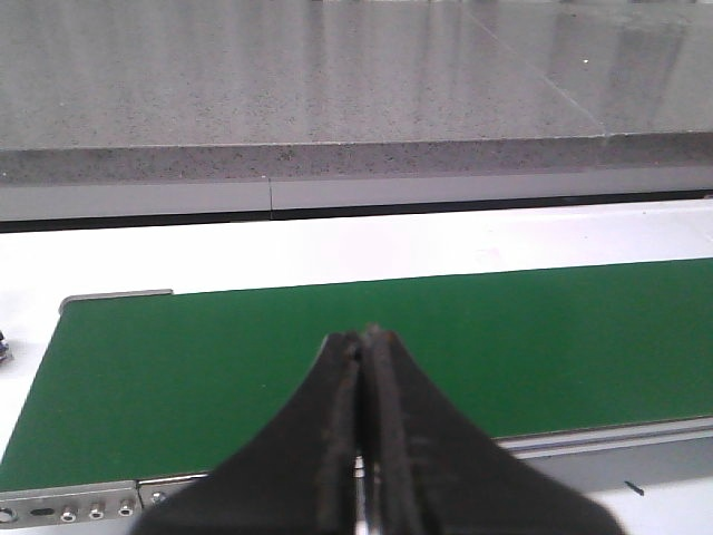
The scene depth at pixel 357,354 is 0.104 m.
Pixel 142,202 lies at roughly 0.596 m from the camera.
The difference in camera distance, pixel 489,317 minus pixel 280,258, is -0.158 m.
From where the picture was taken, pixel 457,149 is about 0.590 m away.
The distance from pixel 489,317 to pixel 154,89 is 0.495 m.
